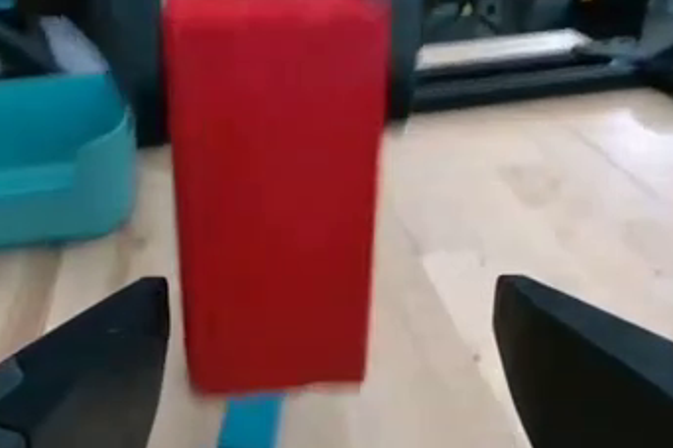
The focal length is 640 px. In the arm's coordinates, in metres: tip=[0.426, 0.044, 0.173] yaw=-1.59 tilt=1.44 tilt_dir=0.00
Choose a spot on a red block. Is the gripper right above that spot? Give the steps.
Red block: pixel (276, 48)
Spot straight below the gripper: (330, 301)
Offset right in the image ≈ -0.004 m
Offset up in the image ≈ -0.005 m, after correcting for the viewing angle (in raw pixels, the point is above the landing spot)
Image right, in the arm's axes = (cos(yaw), sin(yaw)) = (cos(-1.59), sin(-1.59)) = (-0.019, -1.000)
Image up, in the arm's axes = (-sin(yaw), cos(yaw)) = (1.000, -0.019)
Move = offset right × image right + offset up × image up = -0.004 × (-0.019, -1.000) + (-0.005) × (1.000, -0.019) = (-0.005, 0.004) m
New position = tip + move = (0.426, 0.044) + (-0.005, 0.004) = (0.421, 0.048) m
Length of the move = √((-0.005)² + 0.004²) = 0.006 m
Lined up (within 0.02 m)? 0.006 < 0.02, so yes
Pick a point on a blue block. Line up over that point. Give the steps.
Blue block: pixel (250, 423)
Spot straight below the gripper: (330, 301)
Offset right in the image ≈ -0.039 m
Offset up in the image ≈ 0.122 m, after correcting for the viewing angle (in raw pixels, the point is below the landing spot)
Image right, in the arm's axes = (cos(yaw), sin(yaw)) = (cos(-1.59), sin(-1.59)) = (-0.019, -1.000)
Image up, in the arm's axes = (-sin(yaw), cos(yaw)) = (1.000, -0.019)
Move = offset right × image right + offset up × image up = -0.039 × (-0.019, -1.000) + 0.122 × (1.000, -0.019) = (0.123, 0.037) m
New position = tip + move = (0.426, 0.044) + (0.123, 0.037) = (0.549, 0.081) m
Length of the move = √(0.123² + 0.037²) = 0.128 m
Lined up already (within 0.02 m)? 0.128 ≥ 0.02, so no
